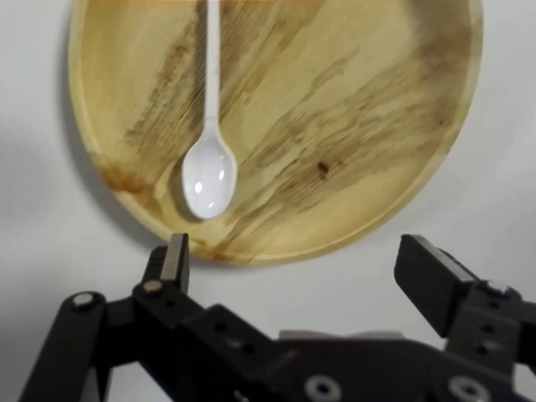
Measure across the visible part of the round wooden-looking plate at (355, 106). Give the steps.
True size ≈ 24.9 cm
Edge pixels: (79, 133), (458, 133)
Size in the image = 458 - 79 = 379 px
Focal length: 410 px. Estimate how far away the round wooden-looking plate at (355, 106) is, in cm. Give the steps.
Distance = focal length * true size / size in the image = 410 * 24.9 / 379 = 26.9 cm
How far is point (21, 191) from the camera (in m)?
0.323
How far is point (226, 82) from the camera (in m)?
0.283
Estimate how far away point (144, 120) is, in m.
0.291
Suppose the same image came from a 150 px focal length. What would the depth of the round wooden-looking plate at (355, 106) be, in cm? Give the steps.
Distance = focal length * true size / size in the image = 150 * 24.9 / 379 = 9.9 cm
